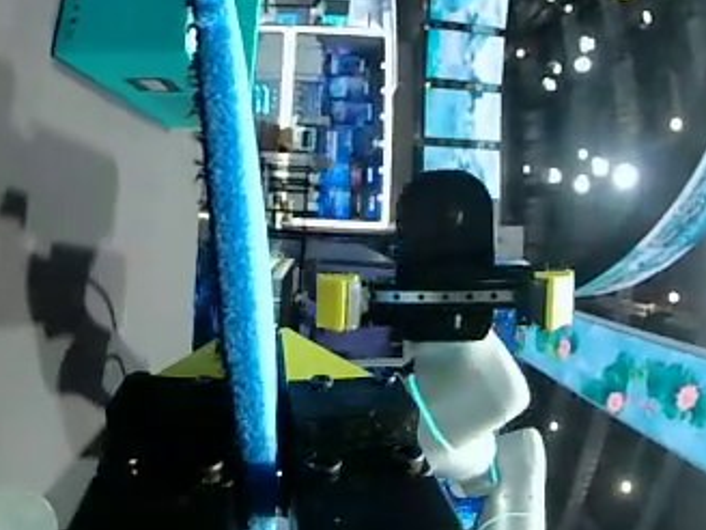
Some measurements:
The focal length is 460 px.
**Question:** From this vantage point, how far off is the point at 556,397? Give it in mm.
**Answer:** 5521

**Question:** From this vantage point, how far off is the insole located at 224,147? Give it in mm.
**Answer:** 65

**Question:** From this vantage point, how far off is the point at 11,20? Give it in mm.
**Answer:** 249

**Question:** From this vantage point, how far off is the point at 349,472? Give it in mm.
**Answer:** 71

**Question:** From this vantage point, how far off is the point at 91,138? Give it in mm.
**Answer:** 431

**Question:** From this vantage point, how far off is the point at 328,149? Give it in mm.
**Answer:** 6663

